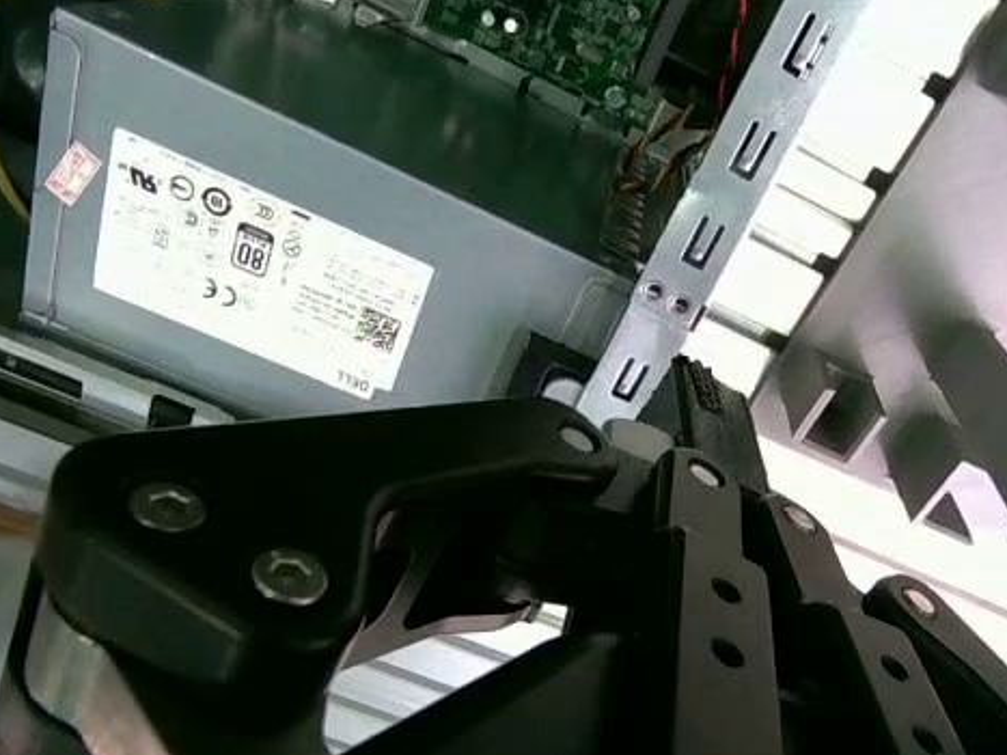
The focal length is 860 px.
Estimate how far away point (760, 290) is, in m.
0.372
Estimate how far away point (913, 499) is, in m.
0.386
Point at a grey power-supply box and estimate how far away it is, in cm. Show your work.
Pixel: (300, 216)
Edge pixels: (38, 179), (600, 236)
Size in pixels = √((600 − 38)² + (236 − 179)²) = 565 px
Real size ≈ 13.4 cm
Depth = focal length × real size ÷ size in pixels = 860 × 13.4 ÷ 565 = 20.4 cm
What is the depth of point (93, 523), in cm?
7.2
